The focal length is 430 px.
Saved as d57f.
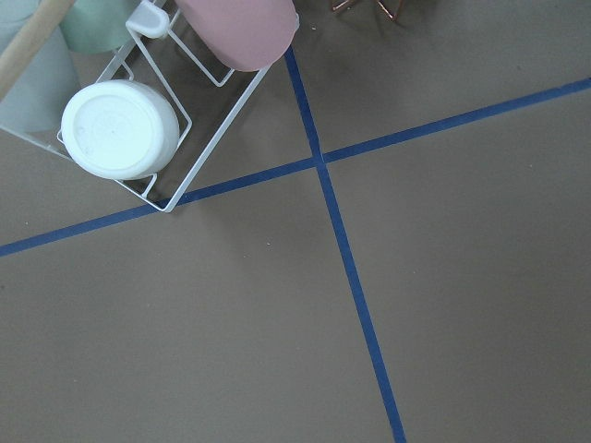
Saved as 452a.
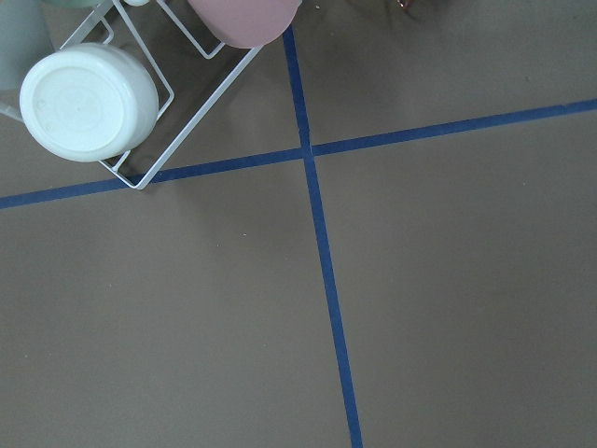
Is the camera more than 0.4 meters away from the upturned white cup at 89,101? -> no
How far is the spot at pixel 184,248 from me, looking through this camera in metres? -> about 0.381 meters
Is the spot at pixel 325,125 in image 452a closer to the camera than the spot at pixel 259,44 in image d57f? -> no
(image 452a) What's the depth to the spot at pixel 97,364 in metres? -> about 0.380 meters
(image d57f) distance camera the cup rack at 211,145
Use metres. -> about 0.408 meters
